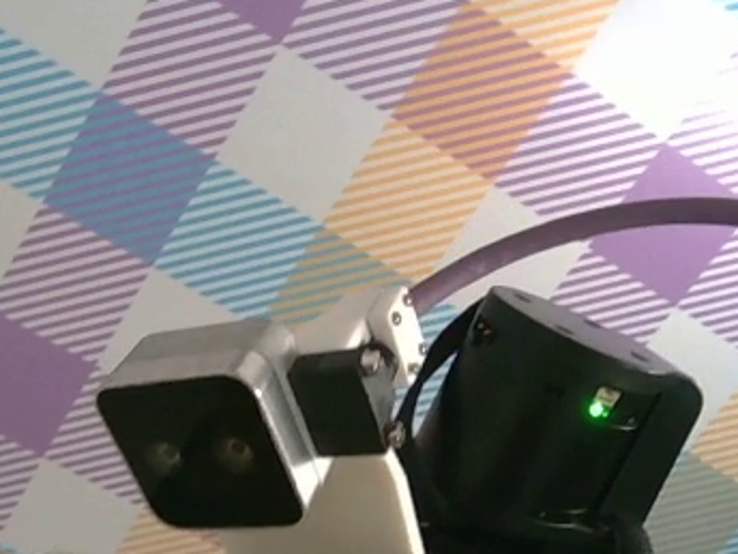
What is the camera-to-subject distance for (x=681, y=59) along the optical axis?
0.616 m

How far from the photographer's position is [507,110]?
0.609 m

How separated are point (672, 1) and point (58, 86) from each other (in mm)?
412

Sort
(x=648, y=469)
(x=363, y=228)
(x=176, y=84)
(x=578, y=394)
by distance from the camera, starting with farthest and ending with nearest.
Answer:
(x=363, y=228)
(x=176, y=84)
(x=648, y=469)
(x=578, y=394)

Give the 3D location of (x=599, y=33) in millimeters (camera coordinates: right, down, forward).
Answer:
(152, -161, 604)

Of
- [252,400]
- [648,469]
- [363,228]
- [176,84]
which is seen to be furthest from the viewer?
[363,228]

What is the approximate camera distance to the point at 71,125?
0.568 meters

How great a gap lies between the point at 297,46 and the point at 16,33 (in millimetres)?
185

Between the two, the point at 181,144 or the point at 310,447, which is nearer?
the point at 310,447

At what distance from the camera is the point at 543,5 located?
0.594 meters

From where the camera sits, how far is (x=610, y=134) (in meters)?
0.623

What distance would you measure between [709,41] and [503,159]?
15.5 centimetres

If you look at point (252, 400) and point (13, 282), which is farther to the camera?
point (13, 282)

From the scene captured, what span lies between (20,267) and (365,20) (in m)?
0.293

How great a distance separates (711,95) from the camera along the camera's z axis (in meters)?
0.626

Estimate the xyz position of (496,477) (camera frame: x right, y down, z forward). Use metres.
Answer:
(0.036, 0.058, 0.243)

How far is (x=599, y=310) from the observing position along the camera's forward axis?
657 mm

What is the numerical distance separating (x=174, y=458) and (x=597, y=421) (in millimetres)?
121

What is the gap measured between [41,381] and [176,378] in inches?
18.96

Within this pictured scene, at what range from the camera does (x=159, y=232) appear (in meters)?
0.594

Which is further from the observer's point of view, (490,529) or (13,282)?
(13,282)

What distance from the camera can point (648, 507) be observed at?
0.866ft

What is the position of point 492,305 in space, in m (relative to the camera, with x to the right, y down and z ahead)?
(0.036, 0.009, 0.254)
